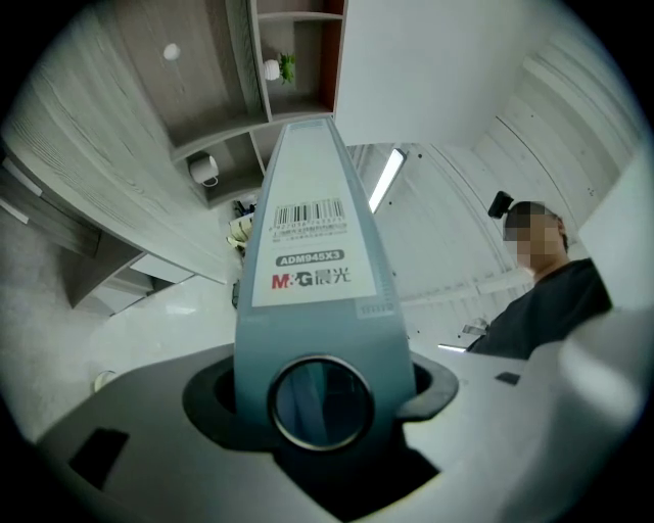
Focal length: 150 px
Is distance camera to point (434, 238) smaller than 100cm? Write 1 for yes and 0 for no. 0
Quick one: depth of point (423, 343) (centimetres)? 280.3cm
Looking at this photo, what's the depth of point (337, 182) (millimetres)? 101mm
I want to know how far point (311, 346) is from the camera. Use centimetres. 6.0cm
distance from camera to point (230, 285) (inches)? 79.8in
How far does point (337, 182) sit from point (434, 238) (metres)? 2.538m
